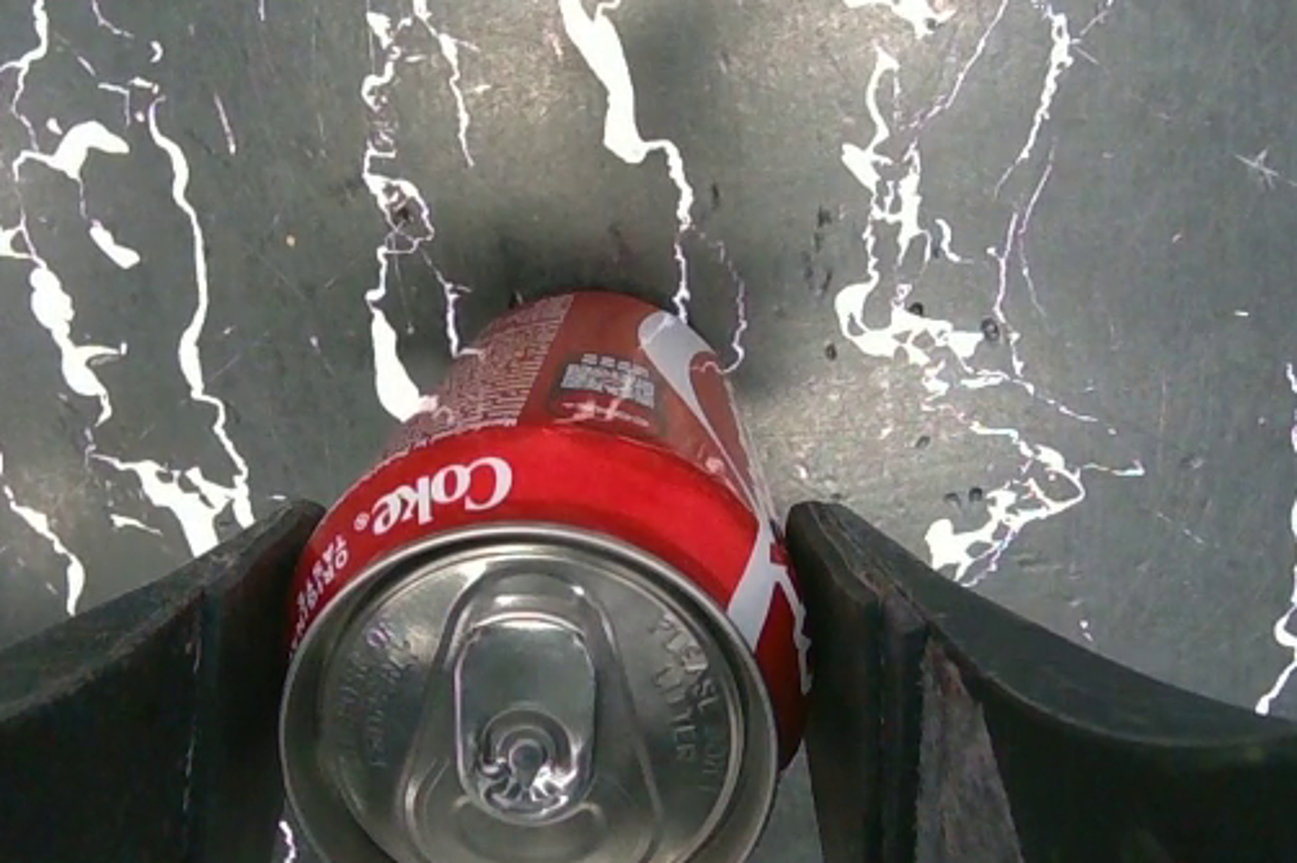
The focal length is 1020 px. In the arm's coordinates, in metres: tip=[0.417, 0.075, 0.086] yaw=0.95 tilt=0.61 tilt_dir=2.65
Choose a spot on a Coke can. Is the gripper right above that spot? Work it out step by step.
Coke can: pixel (549, 680)
Going straight down, the gripper lands at: (561, 519)
Offset right in the image ≈ 0.004 m
Offset up in the image ≈ -0.001 m
Image right, in the arm's axes = (cos(yaw), sin(yaw)) = (cos(0.95), sin(0.95)) = (0.582, 0.813)
Image up, in the arm's axes = (-sin(yaw), cos(yaw)) = (-0.813, 0.582)
Move = offset right × image right + offset up × image up = 0.004 × (0.582, 0.813) + (-0.001) × (-0.813, 0.582) = (0.003, 0.003) m
Target = tip + move = (0.417, 0.075) + (0.003, 0.003) = (0.420, 0.078) m
Length of the move = √(0.003² + 0.003²) = 0.004 m
Lined up (within 0.02 m)? 0.004 < 0.02, so yes
